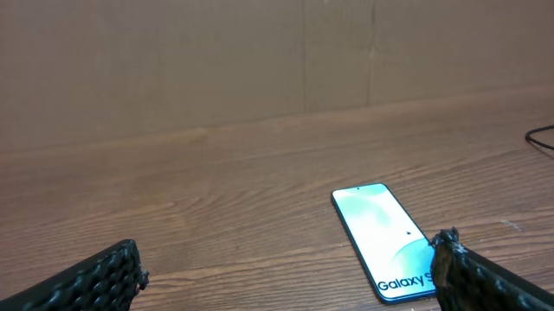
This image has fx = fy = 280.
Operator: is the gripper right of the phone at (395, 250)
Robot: no
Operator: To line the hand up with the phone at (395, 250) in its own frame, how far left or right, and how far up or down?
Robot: 4.6 inches right and 5.3 inches down
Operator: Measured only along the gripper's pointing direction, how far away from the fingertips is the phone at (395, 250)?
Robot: 5.4 inches
